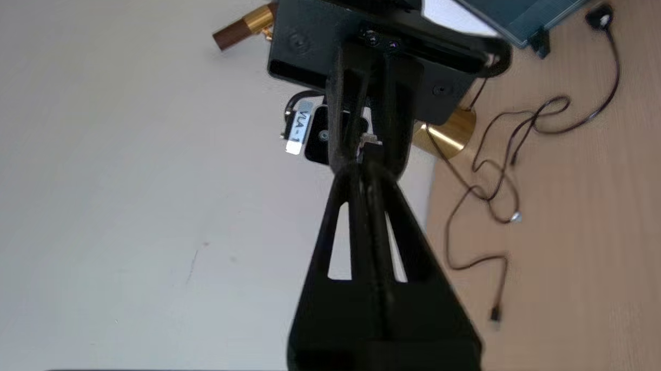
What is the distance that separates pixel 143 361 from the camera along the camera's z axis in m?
0.458

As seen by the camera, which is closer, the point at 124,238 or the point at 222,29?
the point at 124,238

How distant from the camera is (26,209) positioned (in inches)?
18.96

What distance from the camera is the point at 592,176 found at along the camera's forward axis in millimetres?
420

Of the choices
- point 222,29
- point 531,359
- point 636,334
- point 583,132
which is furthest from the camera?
point 222,29

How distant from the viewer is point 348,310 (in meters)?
0.074

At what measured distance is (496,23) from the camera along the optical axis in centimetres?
62.1

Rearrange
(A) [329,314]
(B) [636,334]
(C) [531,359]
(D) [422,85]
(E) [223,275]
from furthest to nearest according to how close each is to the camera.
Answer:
1. (E) [223,275]
2. (C) [531,359]
3. (B) [636,334]
4. (D) [422,85]
5. (A) [329,314]

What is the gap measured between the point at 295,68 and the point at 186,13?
2.055ft

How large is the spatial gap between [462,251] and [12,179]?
67.4cm

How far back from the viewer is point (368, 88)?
0.572 ft

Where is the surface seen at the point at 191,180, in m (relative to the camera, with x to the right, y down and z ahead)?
(-0.225, -0.008, 0.572)

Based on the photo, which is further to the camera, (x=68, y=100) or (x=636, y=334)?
(x=68, y=100)

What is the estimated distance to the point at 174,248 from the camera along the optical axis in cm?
52.4

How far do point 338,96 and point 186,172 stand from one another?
47.2 centimetres

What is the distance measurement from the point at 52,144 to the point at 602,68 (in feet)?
2.601

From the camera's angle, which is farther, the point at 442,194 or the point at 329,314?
the point at 442,194

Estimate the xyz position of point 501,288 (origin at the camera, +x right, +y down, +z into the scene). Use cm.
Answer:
(23.1, 14.0, 47.1)

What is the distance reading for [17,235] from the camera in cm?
46.7

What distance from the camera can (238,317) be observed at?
51.6 centimetres

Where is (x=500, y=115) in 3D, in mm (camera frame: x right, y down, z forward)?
(305, -127, 629)

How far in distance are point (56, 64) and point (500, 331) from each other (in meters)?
0.779

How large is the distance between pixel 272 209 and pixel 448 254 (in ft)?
1.016
